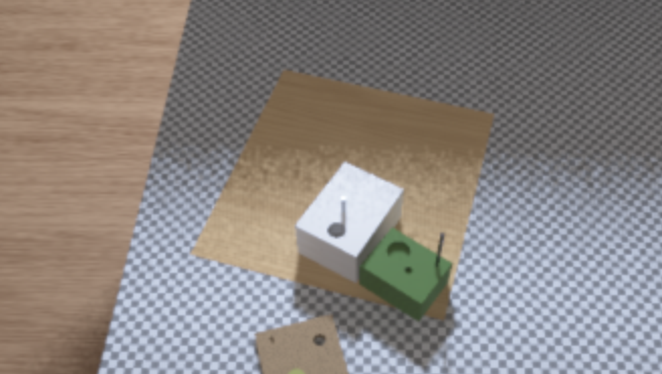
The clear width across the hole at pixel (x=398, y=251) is 0.027 meters.
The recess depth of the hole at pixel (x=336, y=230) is 0.023 meters.
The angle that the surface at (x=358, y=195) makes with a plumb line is 89 deg.
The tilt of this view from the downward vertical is 37 deg.
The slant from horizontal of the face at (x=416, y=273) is 3 deg.
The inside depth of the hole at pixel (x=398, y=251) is 0.007 meters.
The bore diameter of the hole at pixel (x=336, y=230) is 0.022 meters.
